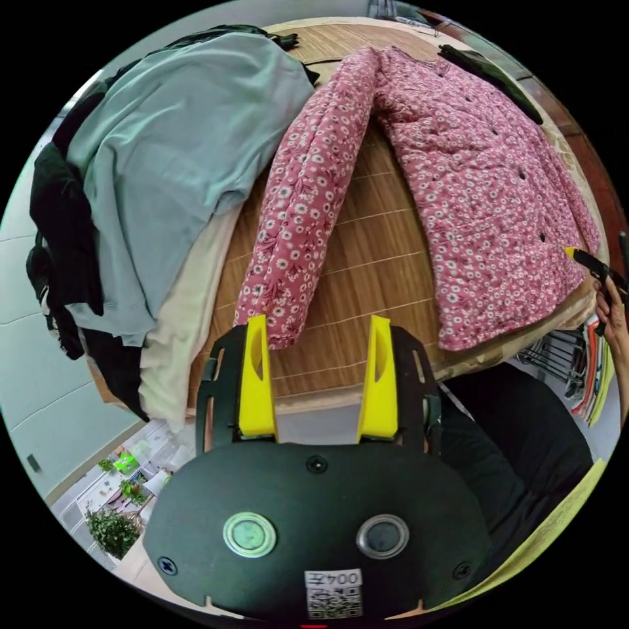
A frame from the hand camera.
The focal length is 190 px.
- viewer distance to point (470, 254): 0.196m
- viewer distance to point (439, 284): 0.213m
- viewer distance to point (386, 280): 0.254m
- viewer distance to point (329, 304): 0.271m
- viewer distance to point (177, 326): 0.296m
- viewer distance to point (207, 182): 0.210m
